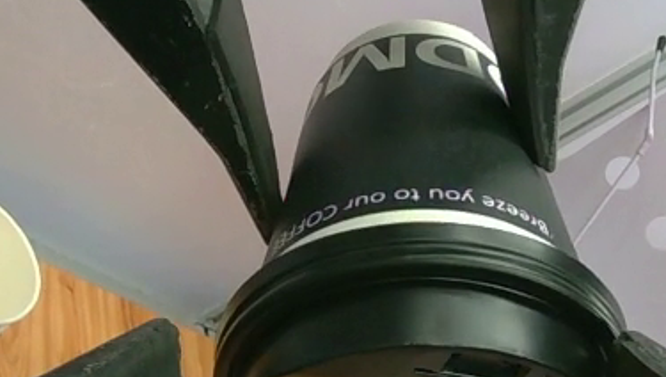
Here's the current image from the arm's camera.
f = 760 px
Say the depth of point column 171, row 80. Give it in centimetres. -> 16.2
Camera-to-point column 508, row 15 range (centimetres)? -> 17.0
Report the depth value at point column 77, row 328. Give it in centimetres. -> 70.5
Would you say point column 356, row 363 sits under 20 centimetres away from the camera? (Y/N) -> Y.
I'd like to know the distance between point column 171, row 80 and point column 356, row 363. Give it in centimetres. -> 7.2
